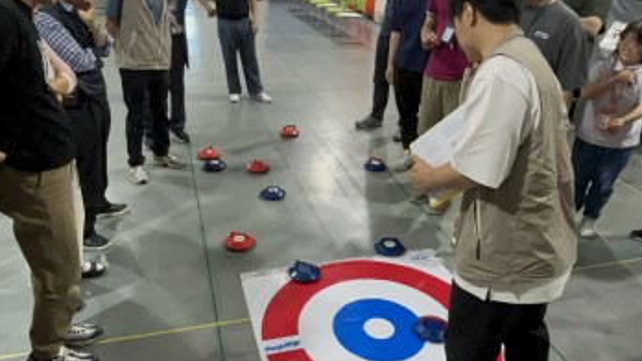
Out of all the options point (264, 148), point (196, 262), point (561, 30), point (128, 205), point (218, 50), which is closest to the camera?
point (561, 30)

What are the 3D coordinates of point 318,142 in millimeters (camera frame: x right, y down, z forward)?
(-31, -361, 5116)

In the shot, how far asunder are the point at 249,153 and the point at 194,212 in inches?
46.1

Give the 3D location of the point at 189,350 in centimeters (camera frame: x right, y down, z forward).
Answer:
(-63, 81, 251)

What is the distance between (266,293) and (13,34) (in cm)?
178

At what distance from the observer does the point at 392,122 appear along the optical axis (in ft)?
18.8

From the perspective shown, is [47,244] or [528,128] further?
[47,244]

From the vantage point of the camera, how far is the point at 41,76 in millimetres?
1822

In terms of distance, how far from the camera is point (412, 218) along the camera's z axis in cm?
382

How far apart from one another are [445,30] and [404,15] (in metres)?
0.74

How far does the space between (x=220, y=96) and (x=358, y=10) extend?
713cm

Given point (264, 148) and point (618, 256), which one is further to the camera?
point (264, 148)

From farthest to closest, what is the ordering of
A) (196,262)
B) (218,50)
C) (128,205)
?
(218,50) → (128,205) → (196,262)

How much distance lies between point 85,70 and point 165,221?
1242mm

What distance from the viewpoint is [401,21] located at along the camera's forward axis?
4191 millimetres

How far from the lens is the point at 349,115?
5.93 metres

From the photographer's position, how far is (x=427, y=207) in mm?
3938

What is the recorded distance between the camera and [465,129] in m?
1.45

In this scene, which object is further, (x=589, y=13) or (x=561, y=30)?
(x=589, y=13)

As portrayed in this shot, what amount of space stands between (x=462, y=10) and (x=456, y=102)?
2.18 m

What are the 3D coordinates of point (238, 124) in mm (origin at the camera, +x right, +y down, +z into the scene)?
(-852, -579, 5501)

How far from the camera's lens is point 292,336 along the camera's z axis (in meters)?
2.62

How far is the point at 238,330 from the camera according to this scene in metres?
2.65
